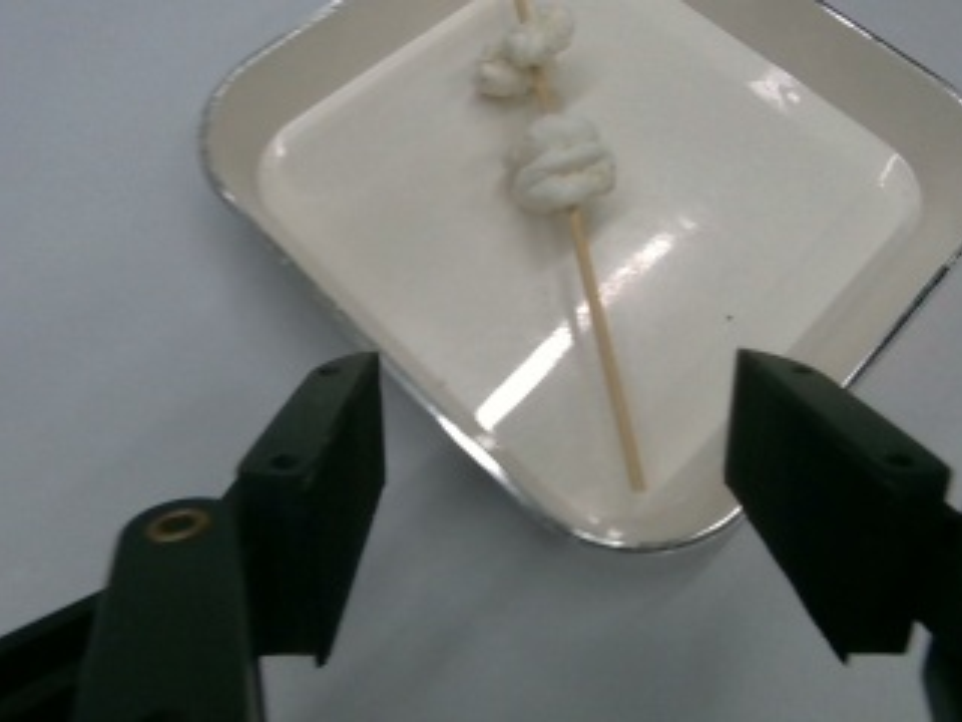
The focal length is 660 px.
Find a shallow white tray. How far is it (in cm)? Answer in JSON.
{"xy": [795, 212], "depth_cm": 16.6}
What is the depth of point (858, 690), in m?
0.126
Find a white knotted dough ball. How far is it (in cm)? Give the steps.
Position in the image: (560, 157)
Endpoints: (512, 167), (611, 157)
Apparent size = √((611 − 512)² + (167 − 157)²) = 100 px
Actual size ≈ 2.4 cm
Distance from the camera = focal length × actual size / apparent size = 660 × 2.4 / 100 = 15.8 cm
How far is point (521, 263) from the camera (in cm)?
15.7
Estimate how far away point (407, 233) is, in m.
0.160
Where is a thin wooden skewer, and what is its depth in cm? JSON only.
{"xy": [545, 97], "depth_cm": 17.4}
